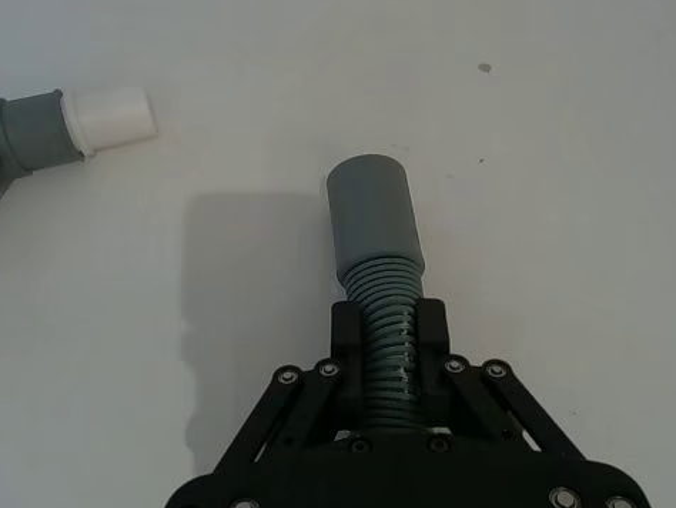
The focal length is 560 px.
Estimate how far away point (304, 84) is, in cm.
25.0
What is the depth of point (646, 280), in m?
0.211
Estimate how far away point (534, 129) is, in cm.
24.5
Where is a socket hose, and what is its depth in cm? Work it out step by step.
Position in the image: (371, 210)
Edges: (348, 297), (420, 289)
Size in the image = sqrt((420 - 348)^2 + (297 - 289)^2) = 72 px
Physical size ≈ 2.3 cm
Depth = focal length * physical size / size in the image = 560 * 2.3 / 72 = 17.9 cm
